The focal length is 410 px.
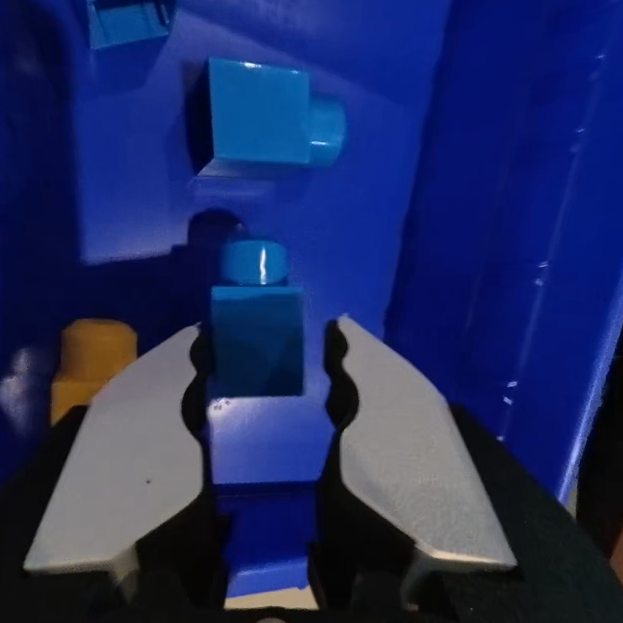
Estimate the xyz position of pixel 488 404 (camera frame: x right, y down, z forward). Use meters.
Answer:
(0.072, 0.042, 0.174)

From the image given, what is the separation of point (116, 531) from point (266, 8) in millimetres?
199

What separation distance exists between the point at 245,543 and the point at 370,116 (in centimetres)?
20.6

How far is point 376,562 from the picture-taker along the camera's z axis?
0.062 meters

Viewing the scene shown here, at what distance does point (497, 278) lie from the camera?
17.8 centimetres

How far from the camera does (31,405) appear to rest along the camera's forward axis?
0.495 feet

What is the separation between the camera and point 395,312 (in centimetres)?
22.4

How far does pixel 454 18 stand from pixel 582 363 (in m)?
0.171

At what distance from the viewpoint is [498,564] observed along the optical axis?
59 millimetres

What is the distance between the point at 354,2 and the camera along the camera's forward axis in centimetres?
20.0

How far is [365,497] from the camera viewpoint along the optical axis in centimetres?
6.7

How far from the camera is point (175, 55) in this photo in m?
0.168

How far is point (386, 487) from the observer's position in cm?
7.0

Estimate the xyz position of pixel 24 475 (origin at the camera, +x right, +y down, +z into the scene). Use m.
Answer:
(-0.053, 0.031, 0.065)

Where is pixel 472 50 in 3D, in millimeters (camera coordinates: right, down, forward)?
(70, -112, 209)
